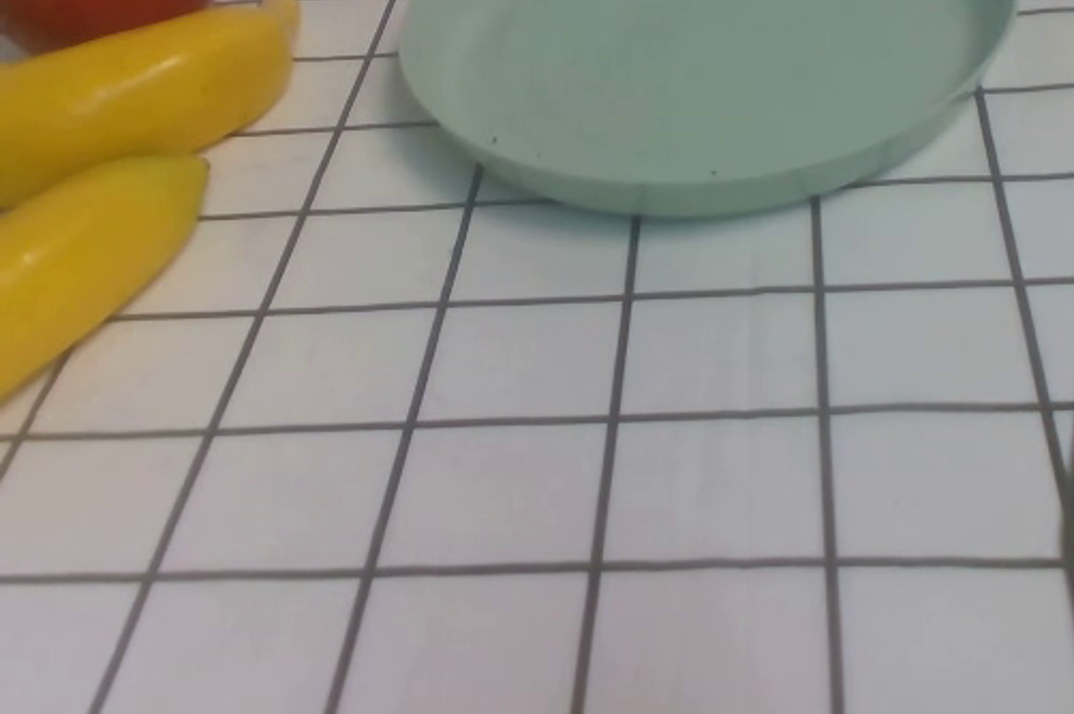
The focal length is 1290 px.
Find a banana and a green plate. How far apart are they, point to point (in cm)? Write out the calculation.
Banana: at (163, 88), depth ≈ 38.2 cm
Green plate: at (696, 35), depth ≈ 42.3 cm
Difference in the image plane ≈ 15.8 cm
Depth difference = 42.3 - 38.2 = 4.1 cm
Straight-line distance = sqrt(difference in the image plane^2 + depth difference^2) = sqrt(15.8^2 + 4.1^2) = 16.3 cm
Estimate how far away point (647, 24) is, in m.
0.43
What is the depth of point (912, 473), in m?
0.28
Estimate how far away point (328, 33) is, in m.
0.46
